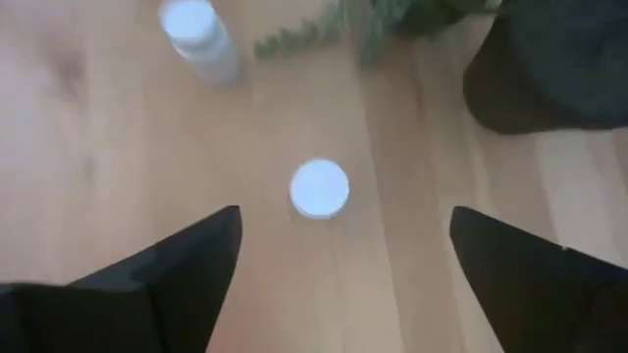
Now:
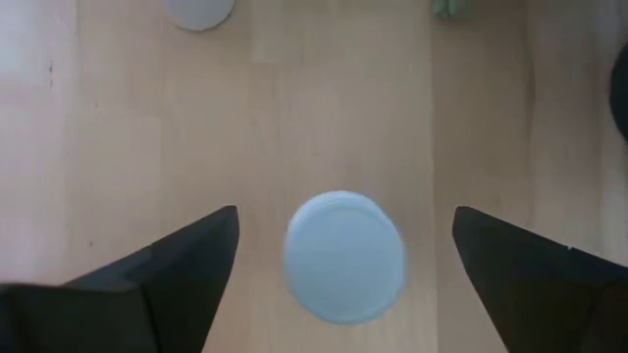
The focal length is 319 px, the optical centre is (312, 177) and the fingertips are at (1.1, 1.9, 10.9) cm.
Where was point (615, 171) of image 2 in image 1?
[477, 147]
